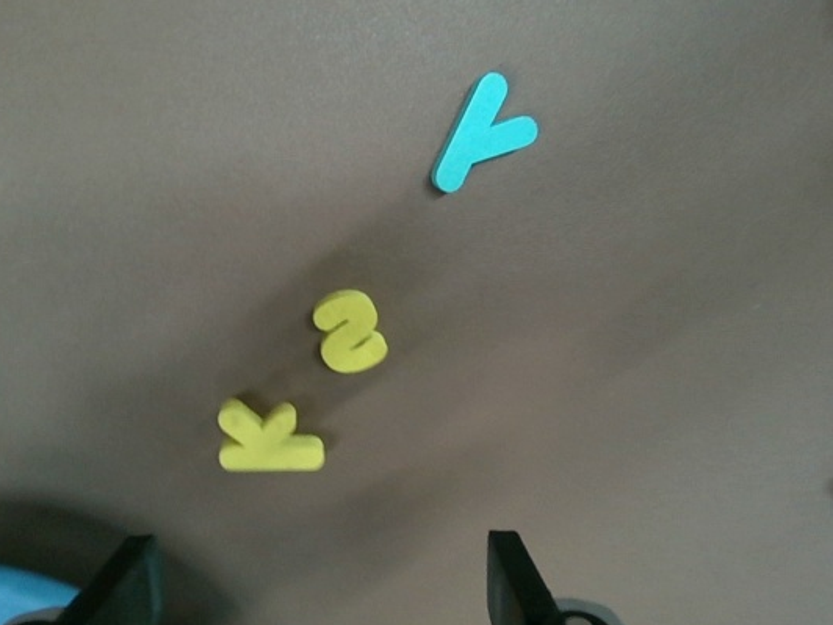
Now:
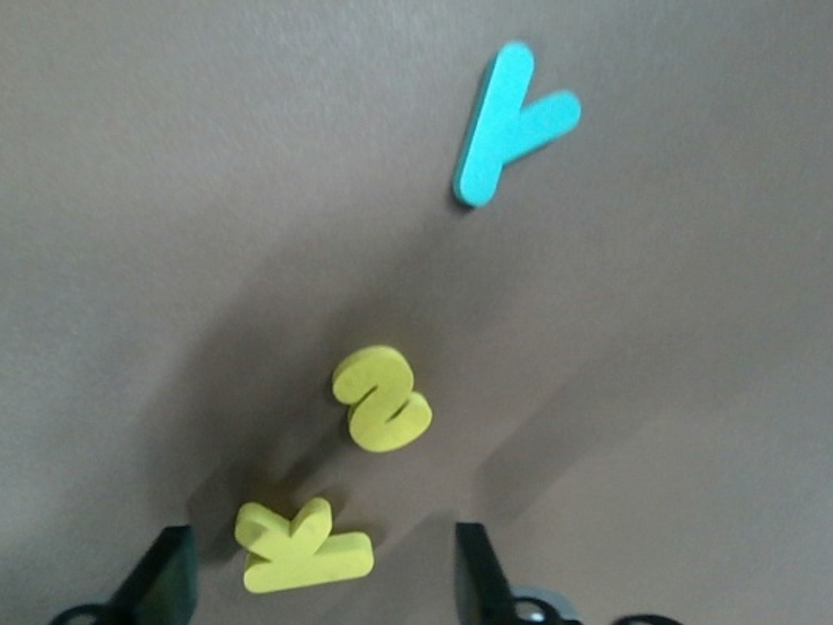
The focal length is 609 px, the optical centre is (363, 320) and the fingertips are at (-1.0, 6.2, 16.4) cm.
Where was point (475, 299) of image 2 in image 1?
[435, 265]
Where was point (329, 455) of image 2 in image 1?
[302, 368]
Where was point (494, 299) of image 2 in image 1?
[450, 267]
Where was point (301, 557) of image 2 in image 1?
[267, 446]
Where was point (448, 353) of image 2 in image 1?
[409, 303]
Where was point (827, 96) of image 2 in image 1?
[730, 154]
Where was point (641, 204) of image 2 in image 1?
[575, 212]
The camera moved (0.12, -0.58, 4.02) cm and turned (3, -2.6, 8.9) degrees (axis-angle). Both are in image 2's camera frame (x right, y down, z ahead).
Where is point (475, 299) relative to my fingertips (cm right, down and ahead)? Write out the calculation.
Match in image 1: (435, 265)
Lens distortion: small
Without the rotation = (435, 265) rotated by (-3, 2.6, -8.9) degrees = (456, 284)
Shift in x = 456 − 475 = -19 px
Pixels from centre = 456 − 363 = 93 px
Depth = (focal length × move right − pixels from centre × move ahead) / shift = (609 × 0.12 − 93 × 4.02) / (-19) = (73.08 − 373.86) / (-19) = -300.78 / (-19) = 15.8 cm
Right of the camera = (x − centre x) × depth / focal length = (475 − 363) × 15.8 / 609 = 2.9 cm
Down from the camera = (y − centre y) × depth / focal length = (299 − 320) × 15.8 / 609 = -0.5 cm
From the fingertips = (right, down, depth) − fingertips = (2.9, -0.5, 15.8) − (-1.0, 6.2, 16.4) = (3.9, -6.7, -0.6) cm
Would closing now pinch that exact spot? no
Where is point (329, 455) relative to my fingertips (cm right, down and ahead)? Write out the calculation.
Match in image 1: (302, 368)
Lens distortion: small
Without the rotation = (302, 368) rotated by (-3, 2.6, -8.9) degrees = (340, 407)
Shift in y = 407 − 455 = -48 px
Pixels from centre = 407 − 320 = 87 px
Depth = (focal length × move down − pixels from centre × move ahead) / shift = (609 × (-0.58) − 87 × 4.02) / (-48) = (-353.22 − 349.74) / (-48) = -702.96 / (-48) = 14.6 cm
Right of the camera = (x − centre x) × depth / focal length = (329 − 363) × 14.6 / 609 = -0.8 cm
Down from the camera = (y − centre y) × depth / focal length = (455 − 320) × 14.6 / 609 = 3.2 cm
From the fingertips = (right, down, depth) − fingertips = (-0.8, 3.2, 14.6) − (-1.0, 6.2, 16.4) = (0.2, -3.0, -1.8) cm
Would closing now pinch that exact spot? no
